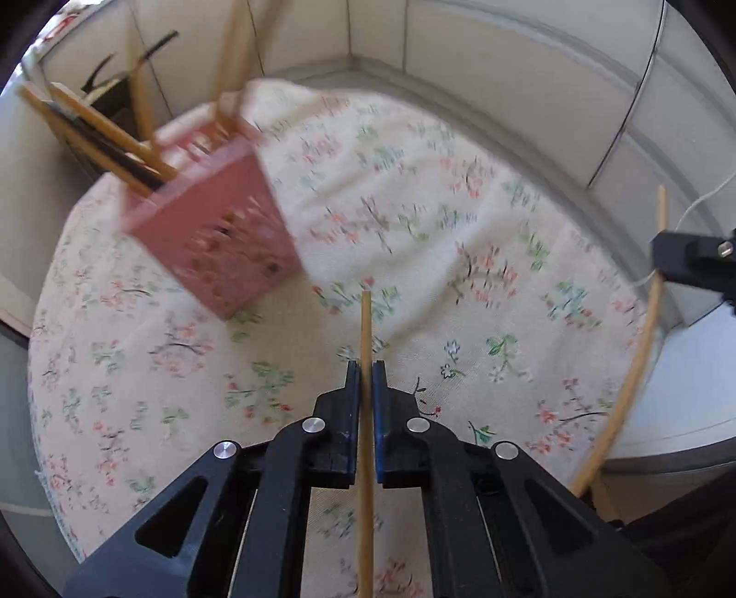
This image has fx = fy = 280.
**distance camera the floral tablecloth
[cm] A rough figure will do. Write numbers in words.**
seventeen centimetres

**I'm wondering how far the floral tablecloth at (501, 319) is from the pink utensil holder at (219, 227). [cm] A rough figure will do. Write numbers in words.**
eighteen centimetres

